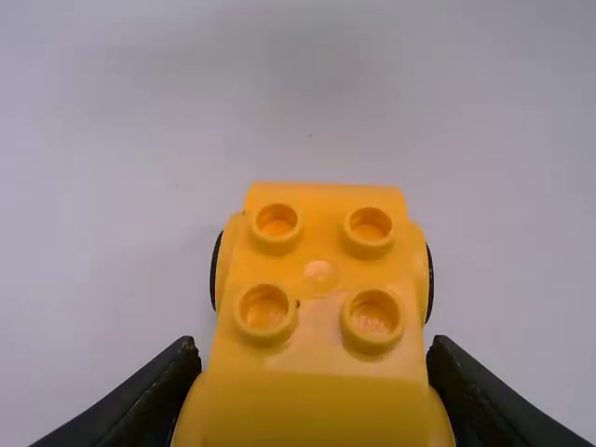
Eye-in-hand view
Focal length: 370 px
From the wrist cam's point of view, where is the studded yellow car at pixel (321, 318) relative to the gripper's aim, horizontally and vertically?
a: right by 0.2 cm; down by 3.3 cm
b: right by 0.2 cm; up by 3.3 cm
b
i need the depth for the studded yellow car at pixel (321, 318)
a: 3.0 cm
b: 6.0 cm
b
